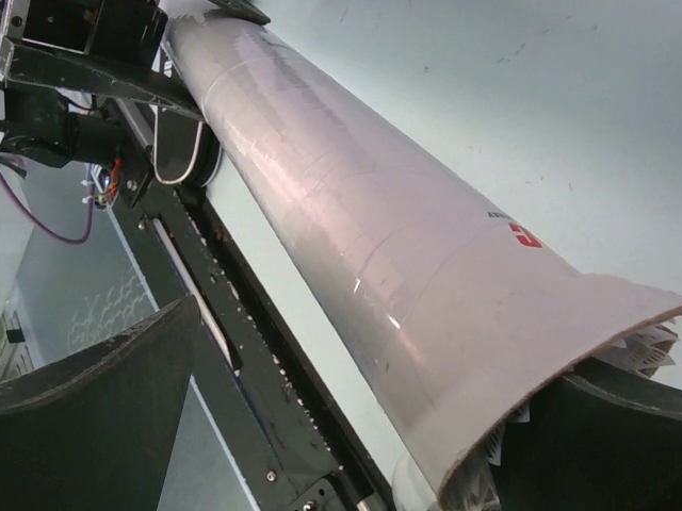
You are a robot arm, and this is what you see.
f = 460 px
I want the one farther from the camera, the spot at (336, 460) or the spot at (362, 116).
spot at (336, 460)
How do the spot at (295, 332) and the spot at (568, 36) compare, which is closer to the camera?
spot at (568, 36)
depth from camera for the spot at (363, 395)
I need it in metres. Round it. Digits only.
0.38
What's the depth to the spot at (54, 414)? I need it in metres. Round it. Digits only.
0.07
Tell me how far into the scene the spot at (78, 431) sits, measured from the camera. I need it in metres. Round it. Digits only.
0.08
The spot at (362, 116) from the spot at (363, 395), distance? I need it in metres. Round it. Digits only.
0.27
